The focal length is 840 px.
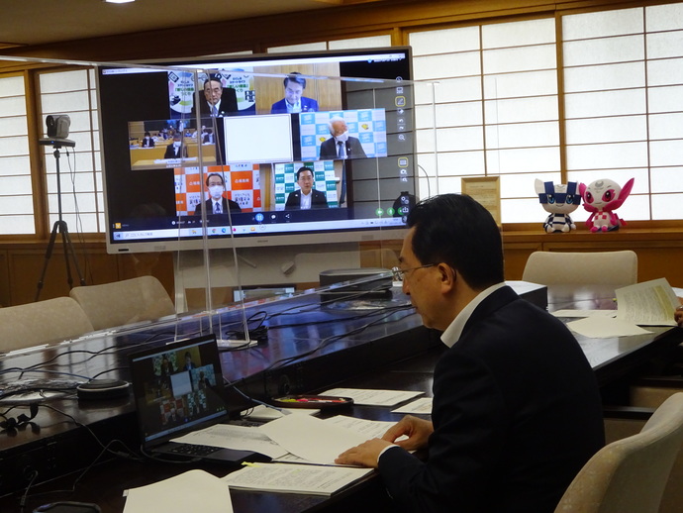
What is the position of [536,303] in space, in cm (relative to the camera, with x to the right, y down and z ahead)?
(77, 19, 330)

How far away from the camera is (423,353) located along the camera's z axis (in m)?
2.86

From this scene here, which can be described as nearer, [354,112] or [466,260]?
[466,260]

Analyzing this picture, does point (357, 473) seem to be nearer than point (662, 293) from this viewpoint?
Yes

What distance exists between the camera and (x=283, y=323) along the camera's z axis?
295 cm

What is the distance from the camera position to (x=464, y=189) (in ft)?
13.8

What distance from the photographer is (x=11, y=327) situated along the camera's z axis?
6.97ft

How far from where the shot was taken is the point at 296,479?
1545 millimetres

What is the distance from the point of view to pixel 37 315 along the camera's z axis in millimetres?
2174

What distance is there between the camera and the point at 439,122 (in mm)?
4512

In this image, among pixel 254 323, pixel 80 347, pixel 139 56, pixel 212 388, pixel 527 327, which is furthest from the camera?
pixel 139 56

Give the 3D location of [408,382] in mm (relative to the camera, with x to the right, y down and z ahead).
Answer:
(190, 358, 2375)

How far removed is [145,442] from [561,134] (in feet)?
14.5

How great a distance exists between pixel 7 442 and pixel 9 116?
87cm

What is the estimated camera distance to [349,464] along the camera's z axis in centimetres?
163

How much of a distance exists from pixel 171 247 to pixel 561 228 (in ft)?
11.0

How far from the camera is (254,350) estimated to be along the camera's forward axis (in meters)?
2.46

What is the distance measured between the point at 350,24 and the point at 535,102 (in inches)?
55.1

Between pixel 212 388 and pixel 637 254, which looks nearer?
pixel 212 388

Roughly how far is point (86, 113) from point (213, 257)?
0.60 meters

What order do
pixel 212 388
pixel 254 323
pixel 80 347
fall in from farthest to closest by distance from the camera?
pixel 254 323 > pixel 80 347 > pixel 212 388

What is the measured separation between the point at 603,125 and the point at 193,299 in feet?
12.4

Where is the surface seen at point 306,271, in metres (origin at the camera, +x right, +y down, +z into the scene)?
(-0.13, 0.06, 3.21)
